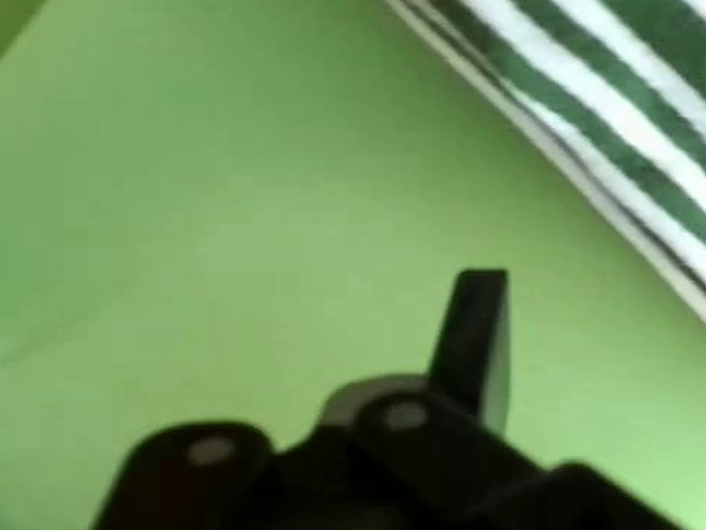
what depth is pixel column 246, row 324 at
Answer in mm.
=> 334 mm
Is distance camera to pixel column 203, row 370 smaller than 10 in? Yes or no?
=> no
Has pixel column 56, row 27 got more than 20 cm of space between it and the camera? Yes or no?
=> yes
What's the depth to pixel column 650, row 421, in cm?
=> 31.8 cm
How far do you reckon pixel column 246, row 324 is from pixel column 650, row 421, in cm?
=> 12.4 cm
